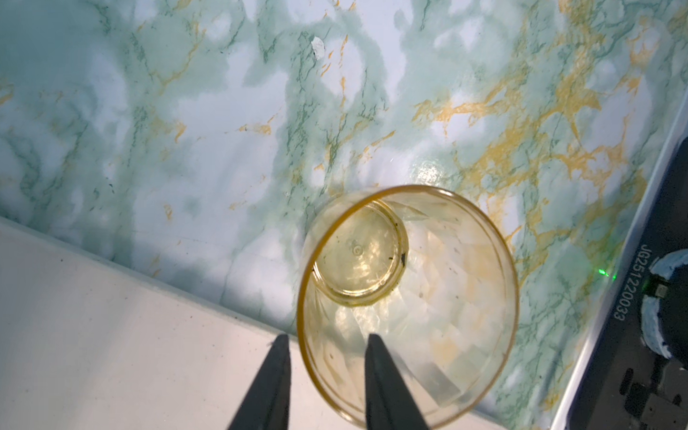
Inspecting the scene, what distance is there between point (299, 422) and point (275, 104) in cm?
15.8

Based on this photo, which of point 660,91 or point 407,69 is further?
point 660,91

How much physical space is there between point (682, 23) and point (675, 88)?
1.61 inches

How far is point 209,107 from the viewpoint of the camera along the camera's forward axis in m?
0.155

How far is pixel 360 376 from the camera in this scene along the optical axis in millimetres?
137

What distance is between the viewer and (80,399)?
0.159 m

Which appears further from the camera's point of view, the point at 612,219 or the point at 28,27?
the point at 612,219

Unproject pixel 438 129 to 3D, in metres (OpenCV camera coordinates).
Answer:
(0.054, -0.047, 0.182)

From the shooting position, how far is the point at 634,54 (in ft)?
0.666

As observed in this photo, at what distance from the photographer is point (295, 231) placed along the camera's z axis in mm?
173

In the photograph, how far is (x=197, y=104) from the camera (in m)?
0.153

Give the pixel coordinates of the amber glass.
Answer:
(432, 314)

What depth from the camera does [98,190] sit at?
149 millimetres

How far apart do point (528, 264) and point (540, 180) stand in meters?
0.048

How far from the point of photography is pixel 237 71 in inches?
6.09

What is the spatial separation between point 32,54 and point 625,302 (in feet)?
1.152

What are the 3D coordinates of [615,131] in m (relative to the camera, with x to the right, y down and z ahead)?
(0.170, -0.050, 0.206)
